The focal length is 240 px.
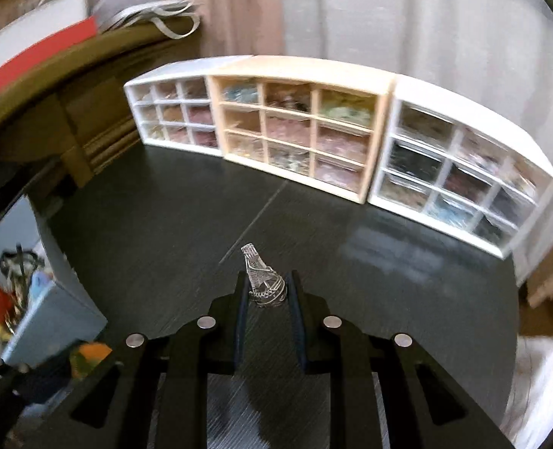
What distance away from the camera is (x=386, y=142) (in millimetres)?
174

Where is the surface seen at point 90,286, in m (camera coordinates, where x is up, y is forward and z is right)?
(-0.062, 0.170, -0.180)

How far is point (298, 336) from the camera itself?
7.8 cm

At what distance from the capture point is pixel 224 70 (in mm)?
207

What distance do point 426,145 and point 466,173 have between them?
0.047m

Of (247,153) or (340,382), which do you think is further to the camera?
(247,153)

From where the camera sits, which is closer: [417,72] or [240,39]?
[417,72]

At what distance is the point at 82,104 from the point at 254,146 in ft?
1.238

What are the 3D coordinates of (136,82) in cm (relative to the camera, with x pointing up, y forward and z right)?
(21.0, 25.4, -20.5)

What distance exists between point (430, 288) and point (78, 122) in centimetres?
59.1

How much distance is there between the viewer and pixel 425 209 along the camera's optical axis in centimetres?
20.2

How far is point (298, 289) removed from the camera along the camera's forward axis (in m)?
0.102

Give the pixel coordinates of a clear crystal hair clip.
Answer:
(263, 282)

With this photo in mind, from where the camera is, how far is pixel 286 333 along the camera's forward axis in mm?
150

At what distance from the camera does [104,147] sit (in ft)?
1.261

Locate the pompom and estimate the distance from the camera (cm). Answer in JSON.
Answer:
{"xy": [90, 356], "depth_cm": 7.4}

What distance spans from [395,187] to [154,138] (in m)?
0.359

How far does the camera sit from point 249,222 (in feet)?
0.716

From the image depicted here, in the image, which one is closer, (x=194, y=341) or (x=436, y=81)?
(x=194, y=341)
